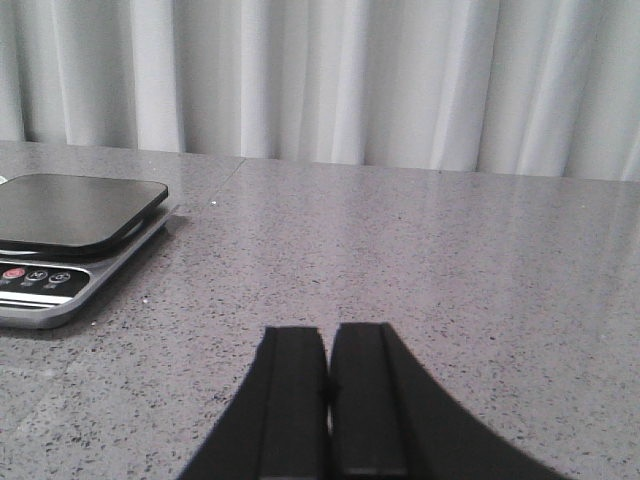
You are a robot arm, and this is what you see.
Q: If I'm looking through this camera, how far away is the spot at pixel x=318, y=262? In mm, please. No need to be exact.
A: 399 mm
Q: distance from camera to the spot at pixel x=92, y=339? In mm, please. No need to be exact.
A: 287 mm
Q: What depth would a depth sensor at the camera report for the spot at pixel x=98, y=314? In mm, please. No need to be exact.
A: 311 mm
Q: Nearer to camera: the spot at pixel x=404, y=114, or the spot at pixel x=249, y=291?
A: the spot at pixel x=249, y=291
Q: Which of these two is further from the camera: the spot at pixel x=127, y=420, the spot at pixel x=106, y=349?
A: the spot at pixel x=106, y=349
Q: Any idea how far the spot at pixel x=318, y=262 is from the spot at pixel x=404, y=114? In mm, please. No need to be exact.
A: 361 mm
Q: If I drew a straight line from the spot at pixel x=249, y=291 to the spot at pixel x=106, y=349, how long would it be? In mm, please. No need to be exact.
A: 102 mm
